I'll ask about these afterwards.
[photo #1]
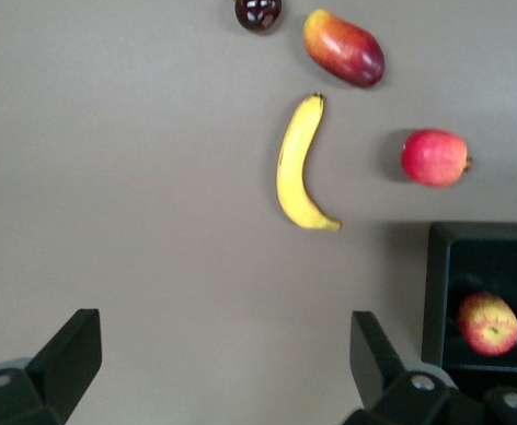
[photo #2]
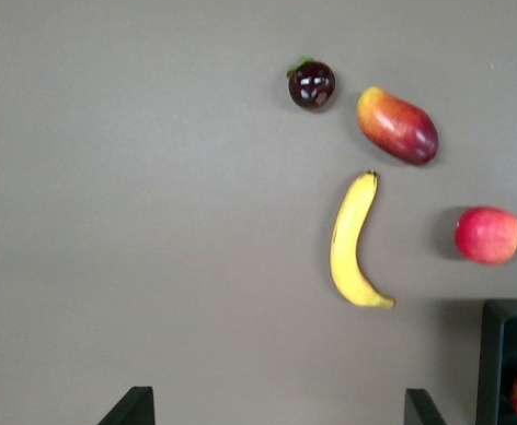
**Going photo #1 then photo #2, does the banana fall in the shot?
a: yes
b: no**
a

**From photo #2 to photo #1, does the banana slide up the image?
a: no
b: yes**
b

